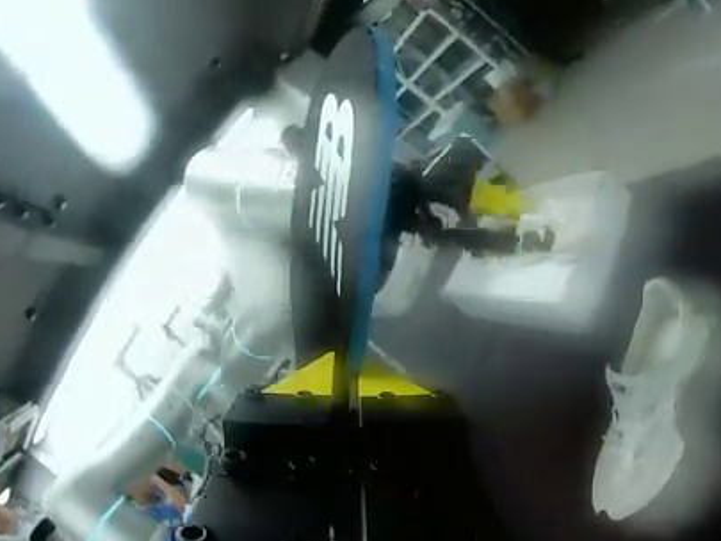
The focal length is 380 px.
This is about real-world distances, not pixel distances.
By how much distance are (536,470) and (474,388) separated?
263 mm

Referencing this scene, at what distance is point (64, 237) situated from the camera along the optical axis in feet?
10.048

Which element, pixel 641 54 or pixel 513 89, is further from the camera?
pixel 513 89

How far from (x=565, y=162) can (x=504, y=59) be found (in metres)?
1.384

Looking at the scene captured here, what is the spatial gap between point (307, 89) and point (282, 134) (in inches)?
30.99

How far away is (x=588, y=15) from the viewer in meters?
2.850

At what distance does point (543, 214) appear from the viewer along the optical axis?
2.252ft

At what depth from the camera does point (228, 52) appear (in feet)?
13.119

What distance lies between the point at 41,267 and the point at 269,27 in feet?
13.827

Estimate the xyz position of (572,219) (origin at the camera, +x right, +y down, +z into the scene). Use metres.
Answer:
(0.403, -0.083, 0.629)

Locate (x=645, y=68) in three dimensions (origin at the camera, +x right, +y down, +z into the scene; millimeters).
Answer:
(1962, -1263, 1719)

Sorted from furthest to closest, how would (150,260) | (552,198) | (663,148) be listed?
(150,260)
(663,148)
(552,198)

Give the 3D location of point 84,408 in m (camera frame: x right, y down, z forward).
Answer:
(-3.716, 2.069, 3.907)

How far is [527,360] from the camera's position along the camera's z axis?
2.082ft

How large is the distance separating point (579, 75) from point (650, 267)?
299.5cm

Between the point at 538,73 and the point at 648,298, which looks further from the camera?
the point at 538,73

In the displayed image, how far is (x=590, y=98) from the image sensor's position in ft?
7.344

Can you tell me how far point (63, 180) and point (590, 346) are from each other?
13.683 feet

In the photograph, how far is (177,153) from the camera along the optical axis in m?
4.285

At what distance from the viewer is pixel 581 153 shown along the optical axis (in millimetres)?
2052

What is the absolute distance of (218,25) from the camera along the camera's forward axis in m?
3.264

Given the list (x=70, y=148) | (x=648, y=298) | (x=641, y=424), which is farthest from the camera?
(x=70, y=148)

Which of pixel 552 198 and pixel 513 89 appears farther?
pixel 513 89
